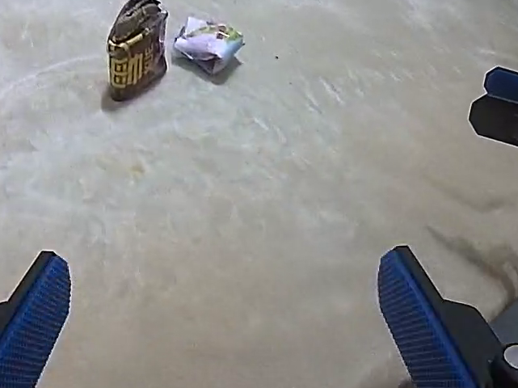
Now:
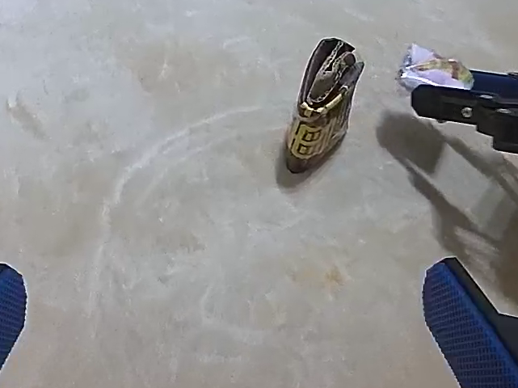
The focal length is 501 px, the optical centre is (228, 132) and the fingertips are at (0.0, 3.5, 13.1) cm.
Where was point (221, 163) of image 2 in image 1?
[59, 95]
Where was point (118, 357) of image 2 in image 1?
out of view
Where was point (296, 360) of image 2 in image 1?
[96, 222]
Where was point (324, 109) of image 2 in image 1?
[126, 44]
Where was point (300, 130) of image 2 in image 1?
[111, 63]
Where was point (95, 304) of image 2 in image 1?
out of view
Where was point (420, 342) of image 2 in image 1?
[209, 219]
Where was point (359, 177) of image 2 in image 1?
[172, 103]
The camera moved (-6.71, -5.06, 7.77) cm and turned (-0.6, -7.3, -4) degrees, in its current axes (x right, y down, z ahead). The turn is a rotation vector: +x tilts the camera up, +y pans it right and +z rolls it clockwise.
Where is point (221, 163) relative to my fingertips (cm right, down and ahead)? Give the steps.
Same point in image 1: (59, 95)
Lens distortion: too large to triangulate
Depth by eye ≈ 25.3 cm
Right of the camera = (x - centre x) · depth / focal length = (221 - 228) · 25.3 / 501 = -0.4 cm
Down from the camera = (y - centre y) · depth / focal length = (163 - 132) · 25.3 / 501 = 1.6 cm
From the fingertips = (right, down, depth) - fingertips = (-0.4, 1.6, 25.3) - (0.0, 3.5, 13.1) = (-0.4, -1.9, 12.2) cm
Between the fingers? no
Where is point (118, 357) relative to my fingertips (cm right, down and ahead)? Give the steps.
Same point in image 1: out of view, so can't triangulate
Depth by eye ≈ 16.6 cm
Right of the camera ≈ -4.0 cm
Down from the camera ≈ 8.2 cm
From the fingertips = (right, down, depth) - fingertips = (-4.0, 8.2, 16.6) - (0.0, 3.5, 13.1) = (-4.0, 4.7, 3.5) cm
Between the fingers? no
